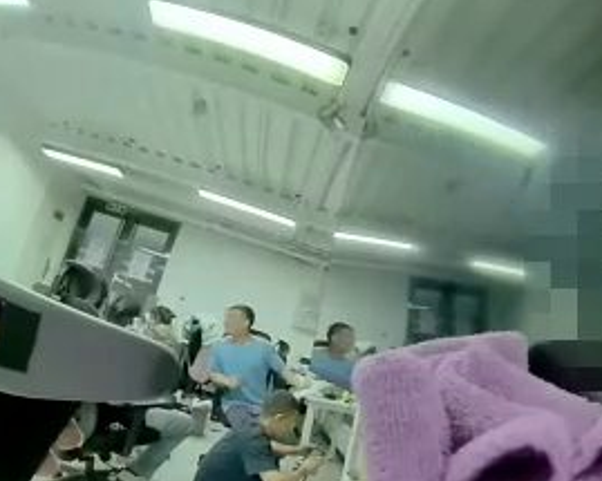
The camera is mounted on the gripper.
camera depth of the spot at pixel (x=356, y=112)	2.8 metres
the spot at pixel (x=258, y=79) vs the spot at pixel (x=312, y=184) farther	the spot at pixel (x=312, y=184)
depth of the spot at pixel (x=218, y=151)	4.0 metres
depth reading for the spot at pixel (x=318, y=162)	3.6 metres
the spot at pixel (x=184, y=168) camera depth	4.5 metres
